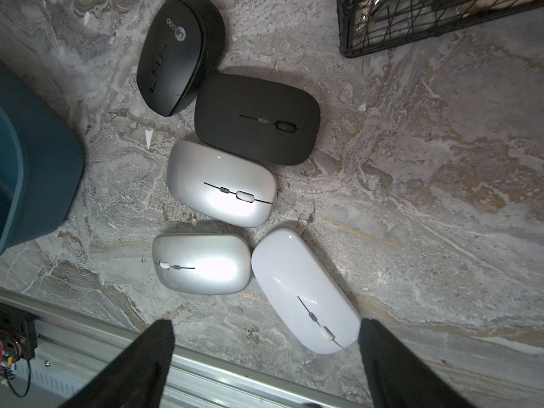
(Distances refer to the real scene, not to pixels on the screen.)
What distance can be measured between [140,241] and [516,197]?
0.339 meters

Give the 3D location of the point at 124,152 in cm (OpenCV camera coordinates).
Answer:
(-16.1, -5.3, 24.6)

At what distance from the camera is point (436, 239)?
0.180 m

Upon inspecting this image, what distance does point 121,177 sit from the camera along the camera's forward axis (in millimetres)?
252

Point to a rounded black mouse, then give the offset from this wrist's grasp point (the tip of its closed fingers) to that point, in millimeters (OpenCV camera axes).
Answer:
[179,56], offset (-73, -160, 86)

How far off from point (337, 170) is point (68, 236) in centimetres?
33.7

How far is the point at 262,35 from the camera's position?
190 mm

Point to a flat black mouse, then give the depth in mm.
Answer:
[256, 118], 183 mm

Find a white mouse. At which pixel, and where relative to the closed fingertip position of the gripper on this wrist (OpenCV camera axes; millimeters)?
(302, 289), offset (27, 19, 103)

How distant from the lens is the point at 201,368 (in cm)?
26.2

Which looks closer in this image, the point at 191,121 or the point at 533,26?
the point at 533,26

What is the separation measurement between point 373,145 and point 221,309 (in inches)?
8.30

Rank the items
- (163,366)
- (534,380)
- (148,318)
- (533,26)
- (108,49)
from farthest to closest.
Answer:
(148,318) > (108,49) > (534,380) > (533,26) > (163,366)

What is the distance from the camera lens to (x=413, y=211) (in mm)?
181

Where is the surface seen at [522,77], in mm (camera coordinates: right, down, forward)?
(165, -78, 152)

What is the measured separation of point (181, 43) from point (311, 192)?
0.154m

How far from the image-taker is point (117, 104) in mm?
238

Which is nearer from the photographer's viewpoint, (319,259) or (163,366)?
(163,366)

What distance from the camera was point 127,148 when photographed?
0.244m

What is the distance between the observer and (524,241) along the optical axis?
0.166 m
